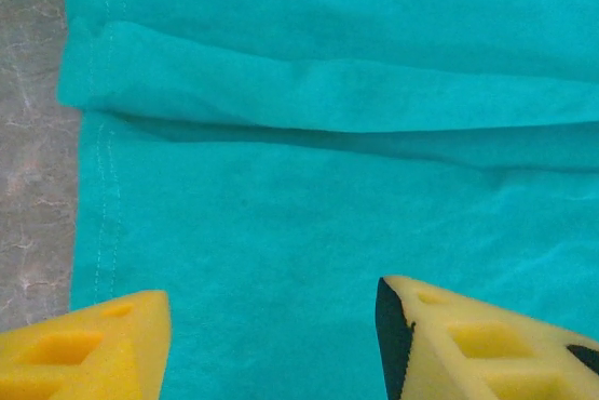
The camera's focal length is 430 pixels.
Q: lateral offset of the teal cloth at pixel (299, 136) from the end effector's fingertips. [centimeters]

right by 1.1 cm

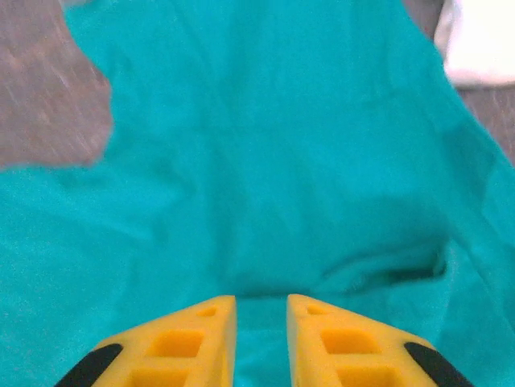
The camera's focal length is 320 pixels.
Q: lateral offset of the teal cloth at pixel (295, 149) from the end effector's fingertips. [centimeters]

right by 1.8 cm

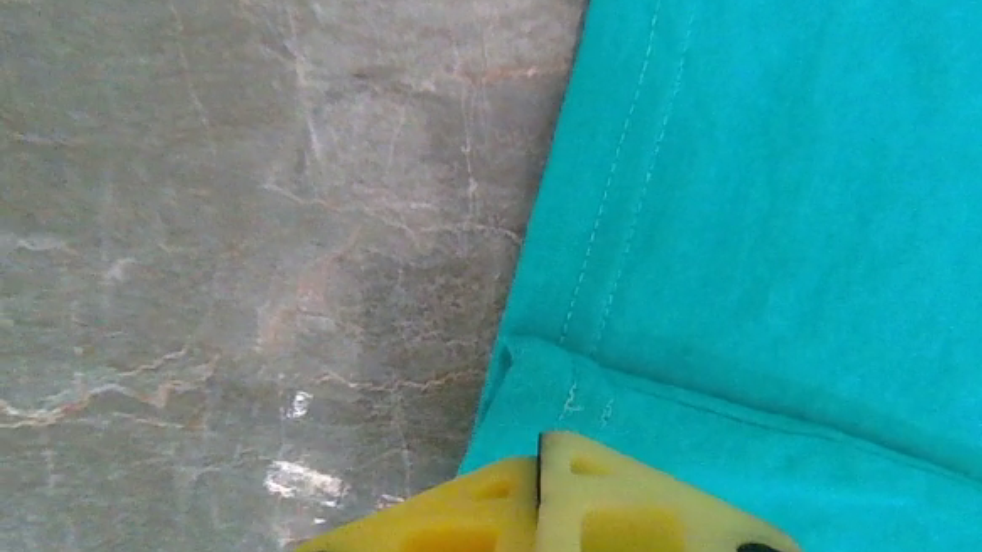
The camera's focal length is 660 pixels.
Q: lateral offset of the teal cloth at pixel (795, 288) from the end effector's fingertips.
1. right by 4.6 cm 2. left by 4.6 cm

1

